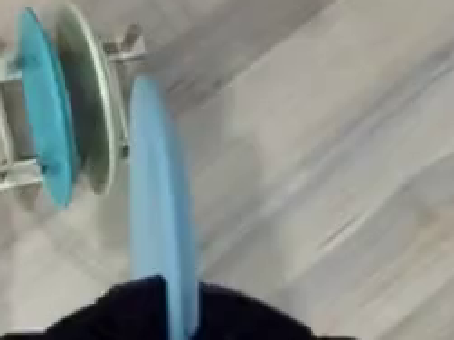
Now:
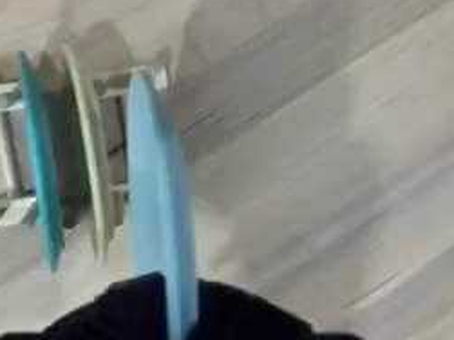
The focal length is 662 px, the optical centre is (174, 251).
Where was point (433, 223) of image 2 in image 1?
[383, 165]
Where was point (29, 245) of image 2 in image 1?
[28, 209]
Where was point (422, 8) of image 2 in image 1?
out of view
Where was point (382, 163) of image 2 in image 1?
[334, 114]
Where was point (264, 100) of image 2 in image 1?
[229, 64]
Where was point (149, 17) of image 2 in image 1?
out of view
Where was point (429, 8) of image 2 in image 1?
out of view
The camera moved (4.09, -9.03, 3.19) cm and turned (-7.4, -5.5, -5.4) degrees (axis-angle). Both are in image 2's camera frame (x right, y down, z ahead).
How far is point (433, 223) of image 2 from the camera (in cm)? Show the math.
Match in image 1: (383, 165)
Lens distortion: small
With the camera's turn undone = (383, 165) rotated by (7.4, 5.5, 5.4) degrees = (473, 96)
Shift in y = 96 − 223 = -127 px
Pixels from centre = 96 − 251 = -155 px
Depth = (focal length × move down − pixels from centre × move ahead) / shift = (662 × (-9.03) − (-155) × 3.19) / (-127) = (-5977.86 − (-494.45)) / (-127) = -5483.41 / (-127) = 43.2 cm
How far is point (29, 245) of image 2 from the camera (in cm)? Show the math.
Match in image 1: (28, 209)
Lens distortion: small
With the camera's turn undone = (28, 209) rotated by (7.4, 5.5, 5.4) degrees = (100, 113)
Shift in y = 113 − 245 = -132 px
Pixels from centre = 113 − 251 = -138 px
Depth = (focal length × move down − pixels from centre × move ahead) / shift = (662 × (-9.03) − (-138) × 3.19) / (-132) = (-5977.86 − (-440.22)) / (-132) = -5537.64 / (-132) = 42.0 cm
